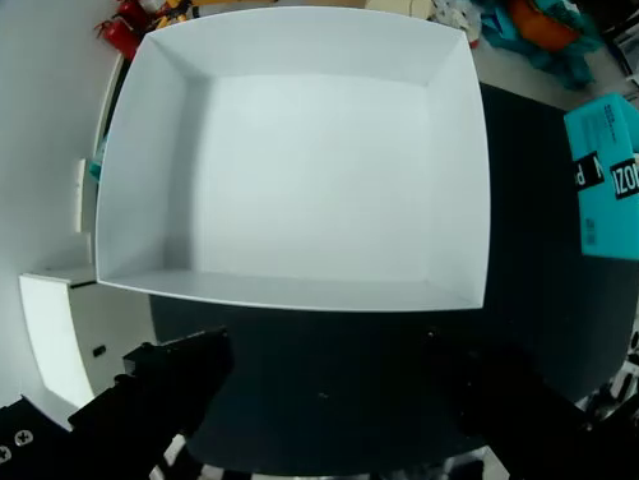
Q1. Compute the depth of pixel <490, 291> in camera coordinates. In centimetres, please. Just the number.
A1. 34.3

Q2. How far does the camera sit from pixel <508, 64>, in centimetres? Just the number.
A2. 107.9

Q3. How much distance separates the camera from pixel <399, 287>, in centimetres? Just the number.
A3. 30.6

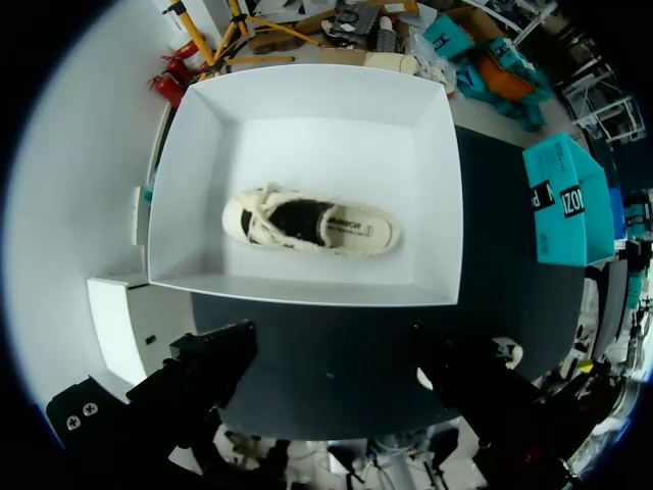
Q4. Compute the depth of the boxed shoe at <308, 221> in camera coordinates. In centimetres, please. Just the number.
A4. 26.9

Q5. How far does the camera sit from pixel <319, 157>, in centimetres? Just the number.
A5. 34.1

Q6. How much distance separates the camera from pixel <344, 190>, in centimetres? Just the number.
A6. 34.2

